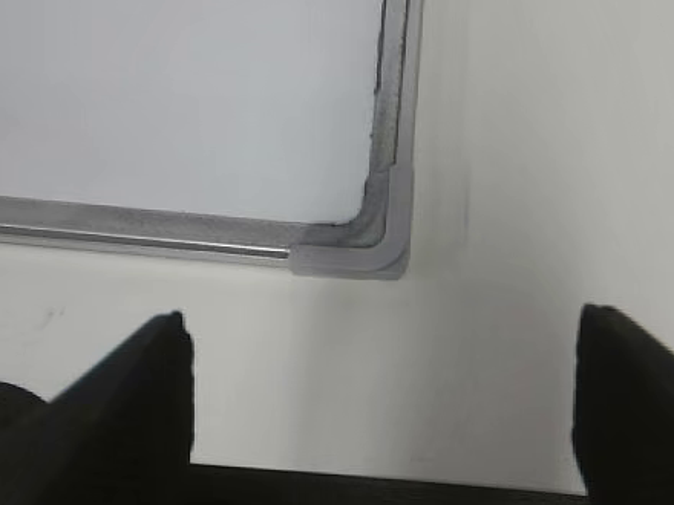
### Estimate the distance from the camera to pixel [95, 273].
about 32.0 cm

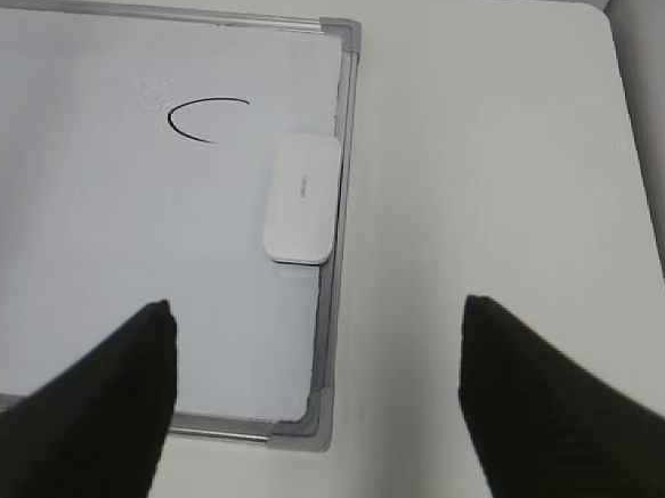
### Estimate the distance from the camera to pixel [144, 58].
about 59.2 cm

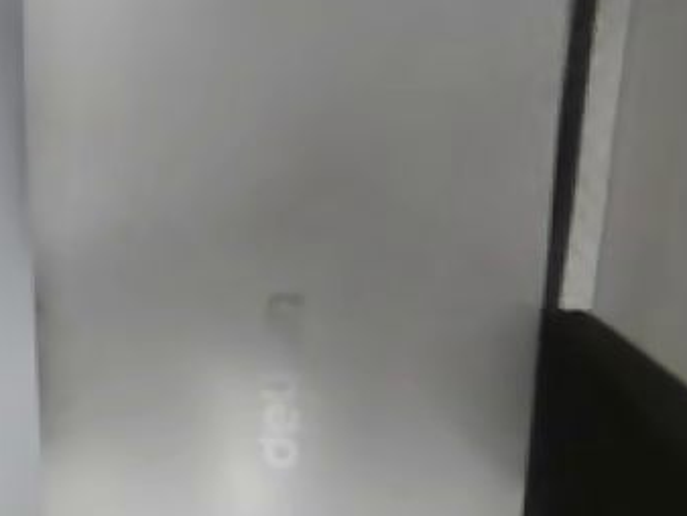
### Estimate the distance from the camera to pixel [210, 250].
about 12.8 cm

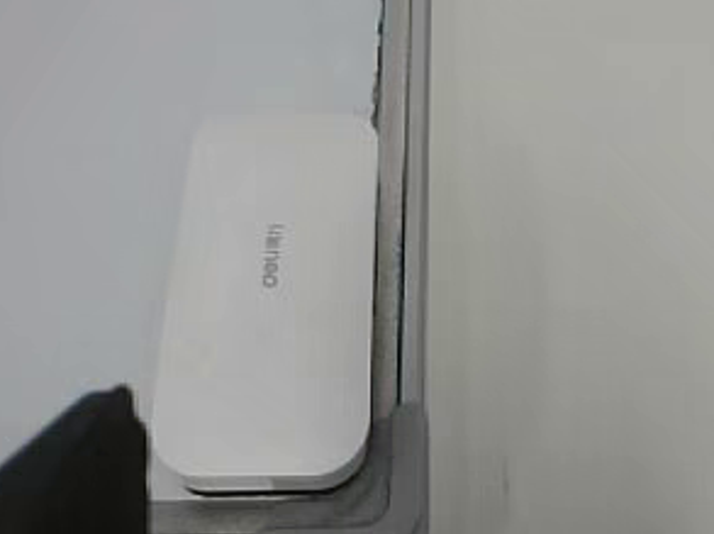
### Estimate the distance from the camera to pixel [291, 330].
about 36.9 cm

